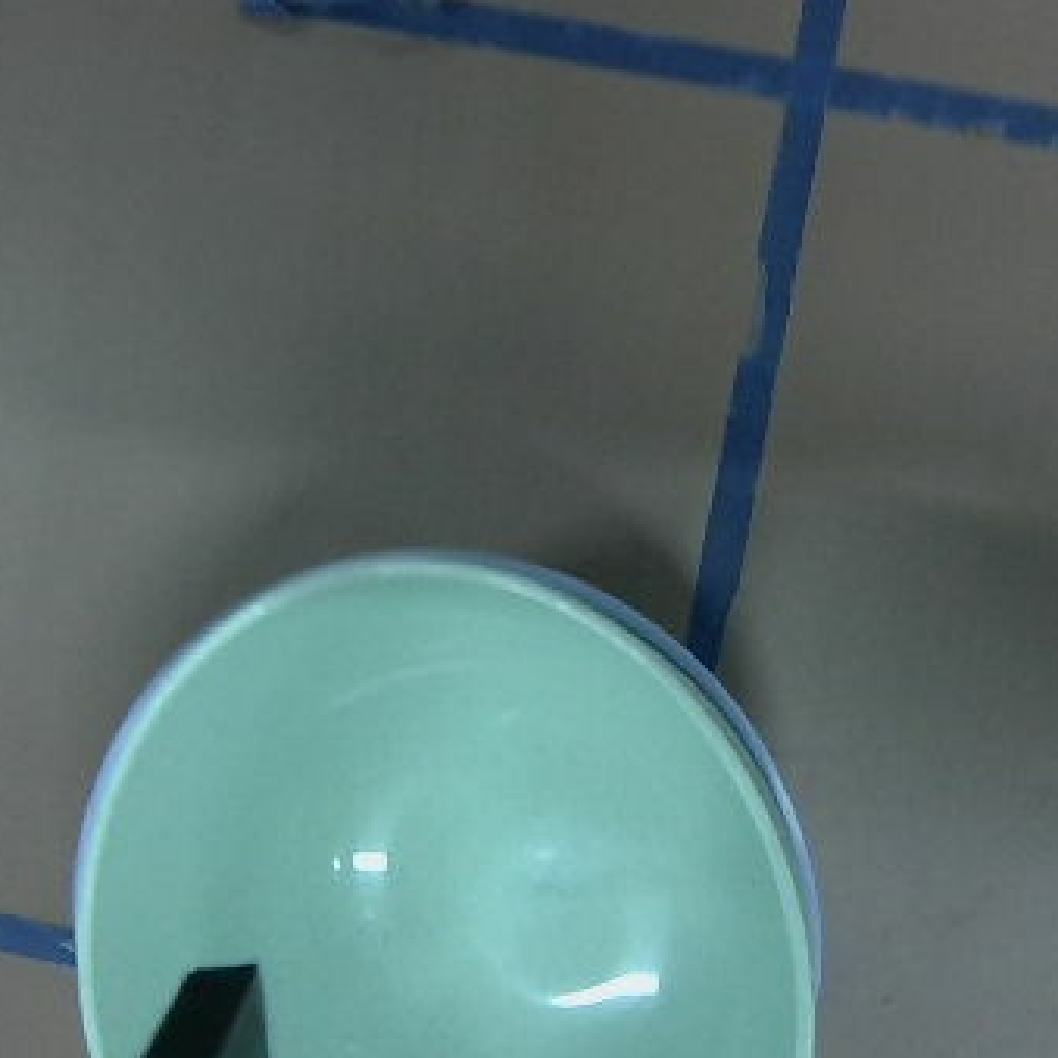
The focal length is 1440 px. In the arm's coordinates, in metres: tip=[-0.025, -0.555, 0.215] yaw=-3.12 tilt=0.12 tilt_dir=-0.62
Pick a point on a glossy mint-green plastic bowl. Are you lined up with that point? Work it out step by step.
Glossy mint-green plastic bowl: pixel (422, 791)
Where the gripper would land: (716, 693)
Offset right in the image ~ -0.072 m
Offset up in the image ~ -0.026 m
Image right, in the arm's axes = (cos(yaw), sin(yaw)) = (cos(-3.12), sin(-3.12)) = (-1.000, -0.022)
Image up, in the arm's axes = (-sin(yaw), cos(yaw)) = (0.022, -1.000)
Move = offset right * image right + offset up * image up = -0.072 * (-1.000, -0.022) + (-0.026) * (0.022, -1.000) = (0.071, 0.028) m
Goal = tip + move = (-0.025, -0.555) + (0.071, 0.028) = (0.046, -0.527) m
Length of the move = sqrt(0.071**2 + 0.028**2) = 0.076 m
Lined up (within 0.02 m)? 0.076 >= 0.02, so no
